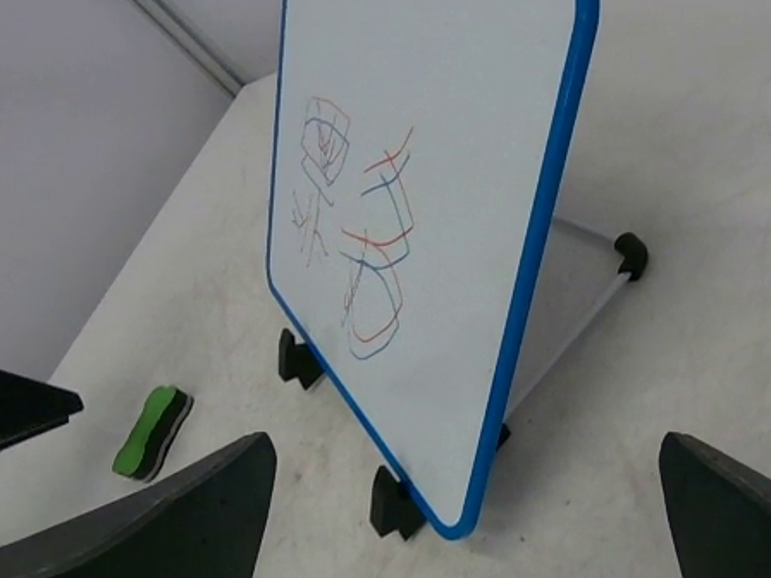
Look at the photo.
- how far do I still have to push forward to be even with the green eraser
- about 17.6 centimetres
- What's the forward offset of the whiteboard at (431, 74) from the fingertips along the tool axis?
- about 17.0 centimetres
- For the whiteboard, what's the left/right correction for the gripper?
- 1.4 centimetres to the left
- need to line the fingers up with the green eraser, which way, left or right?
- left
